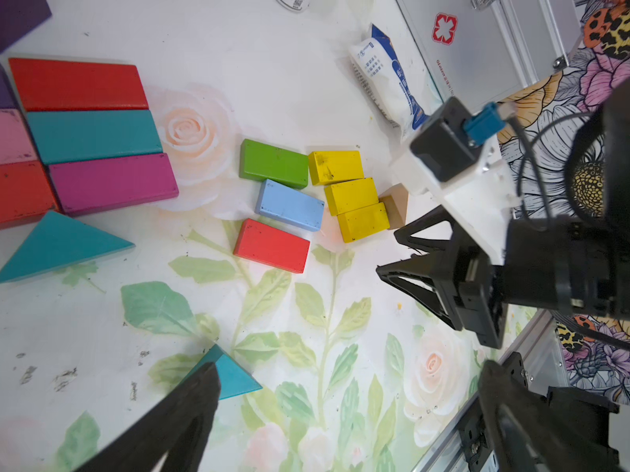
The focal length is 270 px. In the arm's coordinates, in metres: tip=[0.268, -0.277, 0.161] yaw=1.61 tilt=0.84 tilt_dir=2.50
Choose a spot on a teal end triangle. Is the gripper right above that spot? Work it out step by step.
Teal end triangle: at (62, 243)
Spot straight below the gripper: (243, 317)
Error right in the image ≈ -0.104 m
Error up in the image ≈ 0.050 m
Image right, in the arm's axes = (cos(yaw), sin(yaw)) = (cos(1.61), sin(1.61)) = (-0.039, 0.999)
Image up, in the arm's axes = (-sin(yaw), cos(yaw)) = (-0.999, -0.039)
Move = error right * image right + error up * image up = -0.104 * (-0.039, 0.999) + 0.050 * (-0.999, -0.039) = (-0.046, -0.106) m
New position = tip + move = (0.268, -0.277) + (-0.046, -0.106) = (0.222, -0.383) m
Length of the move = sqrt((-0.046)^2 + (-0.106)^2) = 0.116 m
Lined up (within 0.02 m)? 0.116 >= 0.02, so no
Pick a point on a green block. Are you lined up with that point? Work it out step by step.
Green block: at (272, 163)
Spot straight below the gripper: (243, 317)
Error right in the image ≈ 0.016 m
Error up in the image ≈ 0.127 m
Image right, in the arm's axes = (cos(yaw), sin(yaw)) = (cos(1.61), sin(1.61)) = (-0.039, 0.999)
Image up, in the arm's axes = (-sin(yaw), cos(yaw)) = (-0.999, -0.039)
Move = error right * image right + error up * image up = 0.016 * (-0.039, 0.999) + 0.127 * (-0.999, -0.039) = (-0.127, 0.011) m
New position = tip + move = (0.268, -0.277) + (-0.127, 0.011) = (0.141, -0.266) m
Length of the move = sqrt((-0.127)^2 + 0.011^2) = 0.127 m
Lined up (within 0.02 m)? 0.127 >= 0.02, so no
